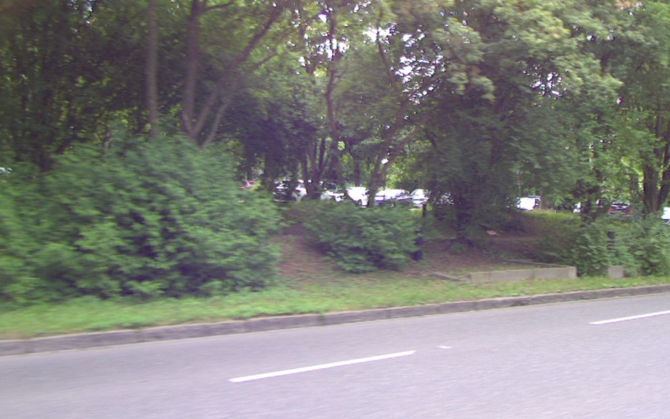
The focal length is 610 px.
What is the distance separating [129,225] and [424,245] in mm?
8082

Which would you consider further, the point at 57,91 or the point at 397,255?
the point at 57,91

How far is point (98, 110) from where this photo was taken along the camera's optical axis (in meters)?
17.6

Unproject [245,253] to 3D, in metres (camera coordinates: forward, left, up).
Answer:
(10.35, 1.53, -0.72)

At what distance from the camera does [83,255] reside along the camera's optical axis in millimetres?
8670

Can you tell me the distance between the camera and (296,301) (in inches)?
347

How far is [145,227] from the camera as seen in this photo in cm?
923

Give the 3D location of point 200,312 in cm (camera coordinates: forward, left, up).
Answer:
(800, 177, -130)

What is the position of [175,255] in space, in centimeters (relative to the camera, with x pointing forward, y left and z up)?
(958, 253, -70)

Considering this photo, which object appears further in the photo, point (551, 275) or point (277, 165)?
point (277, 165)

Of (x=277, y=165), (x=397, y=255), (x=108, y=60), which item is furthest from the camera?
(x=277, y=165)

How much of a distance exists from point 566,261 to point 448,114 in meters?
4.22

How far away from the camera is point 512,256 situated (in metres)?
15.6

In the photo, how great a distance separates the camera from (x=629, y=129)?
1390cm

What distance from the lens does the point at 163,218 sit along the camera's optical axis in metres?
9.51

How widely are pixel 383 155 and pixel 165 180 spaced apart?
296 inches

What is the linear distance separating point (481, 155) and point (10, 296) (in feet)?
38.0

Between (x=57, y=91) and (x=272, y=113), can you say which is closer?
(x=57, y=91)

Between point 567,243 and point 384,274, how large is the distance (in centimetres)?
597

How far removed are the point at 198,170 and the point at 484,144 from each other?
666cm

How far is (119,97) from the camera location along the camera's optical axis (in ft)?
55.0

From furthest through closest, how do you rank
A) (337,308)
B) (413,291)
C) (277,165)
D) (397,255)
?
(277,165), (397,255), (413,291), (337,308)

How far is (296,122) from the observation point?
63.0 feet
